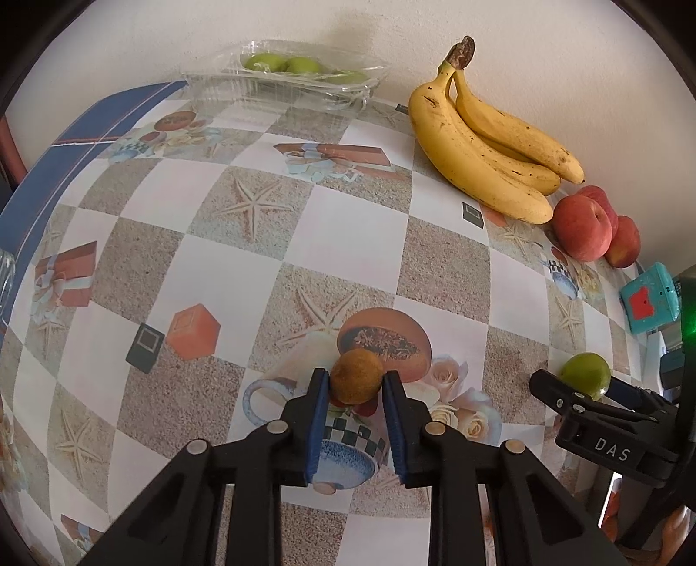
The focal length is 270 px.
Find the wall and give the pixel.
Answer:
[348,26]

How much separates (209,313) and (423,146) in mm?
197

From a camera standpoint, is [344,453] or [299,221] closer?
[344,453]

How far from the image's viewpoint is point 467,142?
7.05 inches

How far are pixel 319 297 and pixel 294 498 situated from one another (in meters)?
0.10

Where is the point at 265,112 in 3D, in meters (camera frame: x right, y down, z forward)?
(-0.085, -0.190, 0.200)

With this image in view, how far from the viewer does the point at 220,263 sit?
5.32 inches

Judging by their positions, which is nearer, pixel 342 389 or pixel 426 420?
pixel 426 420

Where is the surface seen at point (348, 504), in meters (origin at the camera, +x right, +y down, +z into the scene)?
(-0.002, 0.097, 0.106)

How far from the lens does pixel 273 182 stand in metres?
0.16

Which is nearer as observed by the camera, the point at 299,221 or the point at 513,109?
the point at 299,221

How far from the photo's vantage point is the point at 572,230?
18.9cm

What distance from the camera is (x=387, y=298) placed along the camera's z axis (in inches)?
5.83

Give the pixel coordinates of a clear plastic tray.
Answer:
[286, 73]

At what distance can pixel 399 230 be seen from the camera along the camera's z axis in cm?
16.6

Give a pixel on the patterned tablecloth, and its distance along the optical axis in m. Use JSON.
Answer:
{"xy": [217, 261], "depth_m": 0.135}

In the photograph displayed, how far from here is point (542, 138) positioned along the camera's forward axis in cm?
17.5

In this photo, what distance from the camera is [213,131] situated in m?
0.18

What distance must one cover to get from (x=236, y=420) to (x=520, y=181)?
0.28m

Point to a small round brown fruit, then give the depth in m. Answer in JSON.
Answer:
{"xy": [357, 375], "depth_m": 0.112}

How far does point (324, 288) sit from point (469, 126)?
0.695 feet
